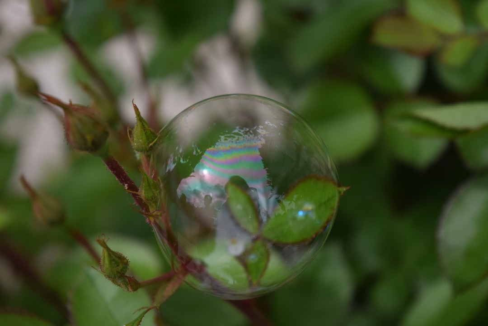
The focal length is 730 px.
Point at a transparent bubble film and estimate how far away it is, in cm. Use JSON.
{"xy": [243, 194], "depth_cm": 17.2}
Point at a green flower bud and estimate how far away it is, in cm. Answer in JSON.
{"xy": [82, 127], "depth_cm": 17.1}
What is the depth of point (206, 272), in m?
0.179
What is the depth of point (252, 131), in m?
0.177
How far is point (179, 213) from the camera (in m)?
0.174
